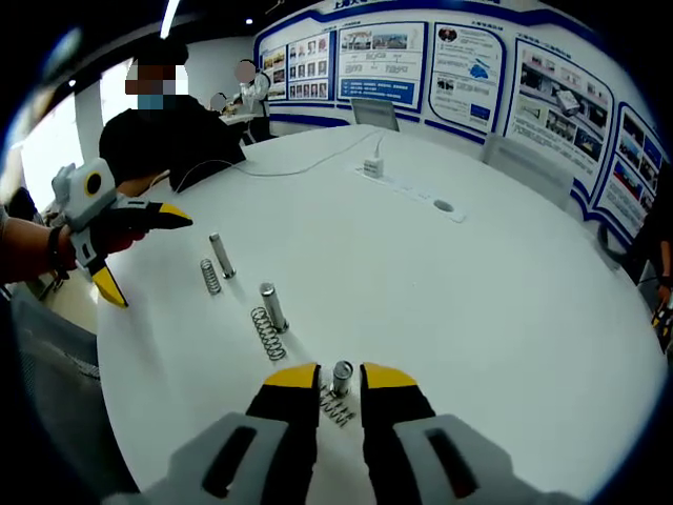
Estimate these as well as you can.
In terms of distance from the camera, does pixel column 440, row 310 exceed pixel column 463, row 100? Yes or no?
Answer: No
How far do you reckon pixel column 392, row 264 is from pixel column 463, row 100, in meters?
Answer: Approximately 2.011 m
I want to know how far pixel column 392, row 264 is from the camera. In meters, please.
Answer: Approximately 0.263 m
Is pixel column 249, row 118 nearer the camera than pixel column 342, row 100, or is it the reverse?
Answer: Pixel column 249, row 118
which is nearer, pixel column 448, row 289 or pixel column 464, row 408
Answer: Pixel column 464, row 408
